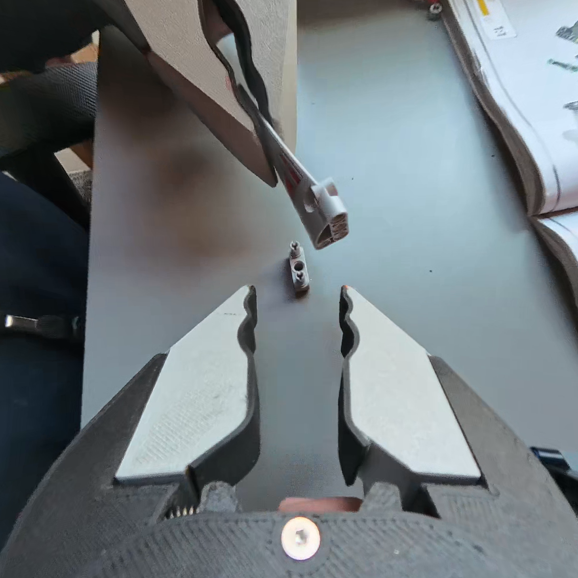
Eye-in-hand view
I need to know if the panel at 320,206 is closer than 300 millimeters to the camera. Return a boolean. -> True
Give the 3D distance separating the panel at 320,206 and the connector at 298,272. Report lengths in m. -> Around 0.048 meters.
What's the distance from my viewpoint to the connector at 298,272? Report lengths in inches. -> Around 6.3 inches.
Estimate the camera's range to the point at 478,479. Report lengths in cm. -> Around 5.8 centimeters.
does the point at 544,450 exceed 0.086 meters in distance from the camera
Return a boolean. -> True
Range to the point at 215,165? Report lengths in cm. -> Around 20.2 centimeters.
